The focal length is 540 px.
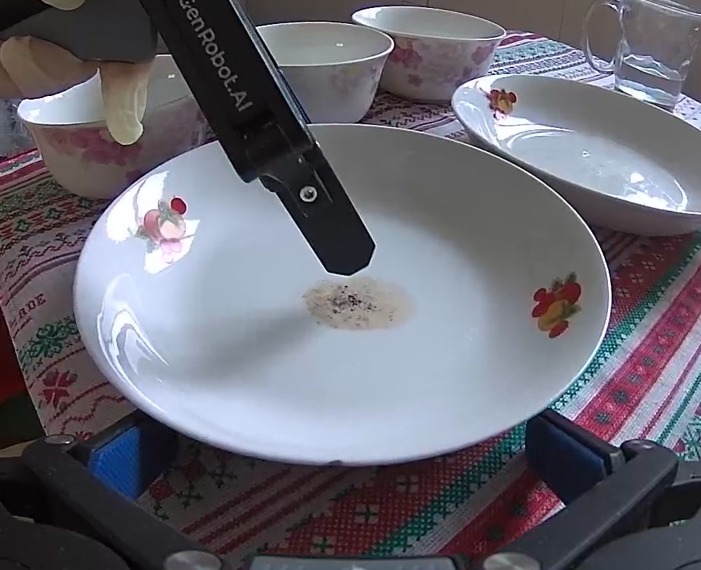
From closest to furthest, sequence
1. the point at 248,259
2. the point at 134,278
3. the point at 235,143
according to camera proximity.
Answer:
the point at 235,143
the point at 134,278
the point at 248,259

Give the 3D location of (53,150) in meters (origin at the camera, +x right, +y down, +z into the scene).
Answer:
(-0.138, -0.062, 0.220)

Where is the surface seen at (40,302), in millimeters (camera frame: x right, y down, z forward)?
(-126, 7, 195)

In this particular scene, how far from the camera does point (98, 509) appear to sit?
0.068 meters

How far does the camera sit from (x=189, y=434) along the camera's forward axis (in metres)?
0.106

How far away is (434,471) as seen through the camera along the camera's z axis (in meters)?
0.143

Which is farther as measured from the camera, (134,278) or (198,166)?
(198,166)

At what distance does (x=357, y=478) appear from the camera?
0.142 m

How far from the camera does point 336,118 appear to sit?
294 mm

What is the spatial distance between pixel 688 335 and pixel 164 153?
24.4cm

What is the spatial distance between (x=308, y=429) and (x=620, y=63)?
1.413 feet

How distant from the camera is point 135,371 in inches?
4.98

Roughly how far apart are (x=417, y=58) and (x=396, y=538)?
0.292m

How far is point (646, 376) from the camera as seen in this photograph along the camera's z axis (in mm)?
173

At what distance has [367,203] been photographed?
0.693ft

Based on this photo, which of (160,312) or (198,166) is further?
(198,166)

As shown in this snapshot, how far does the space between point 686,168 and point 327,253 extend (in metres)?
0.254

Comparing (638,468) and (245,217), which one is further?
(245,217)

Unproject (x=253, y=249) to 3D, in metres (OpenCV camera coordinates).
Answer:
(-0.036, -0.013, 0.198)

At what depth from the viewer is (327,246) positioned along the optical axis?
0.162 m

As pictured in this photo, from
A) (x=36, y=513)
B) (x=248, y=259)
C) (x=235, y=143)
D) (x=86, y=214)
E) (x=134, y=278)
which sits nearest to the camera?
(x=36, y=513)

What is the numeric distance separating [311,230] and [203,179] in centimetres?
6.6

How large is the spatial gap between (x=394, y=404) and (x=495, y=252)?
0.235 ft
